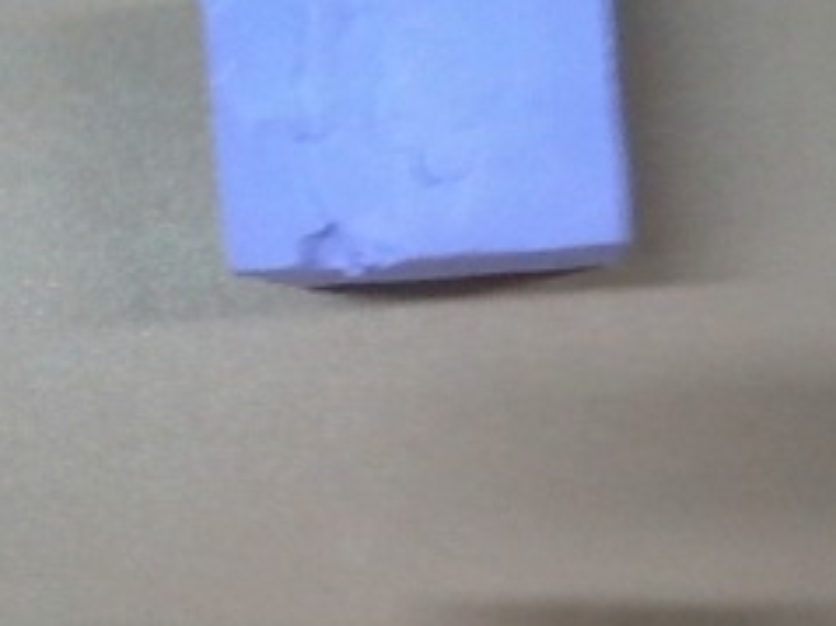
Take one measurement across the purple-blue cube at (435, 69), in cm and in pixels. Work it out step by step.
Actual size ≈ 6.1 cm
Edge pixels: (212, 91), (612, 52)
Apparent size = √((612 - 212)² + (91 - 52)²) = 402 px
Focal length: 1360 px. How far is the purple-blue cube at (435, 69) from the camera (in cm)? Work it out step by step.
Depth = focal length × actual size / apparent size = 1360 × 6.1 / 402 = 20.6 cm
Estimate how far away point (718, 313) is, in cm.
26.4
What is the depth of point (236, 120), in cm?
20.5
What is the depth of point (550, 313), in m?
0.265
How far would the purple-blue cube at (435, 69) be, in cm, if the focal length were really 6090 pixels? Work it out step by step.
Depth = focal length × actual size / apparent size = 6090 × 6.1 / 402 = 92.4 cm
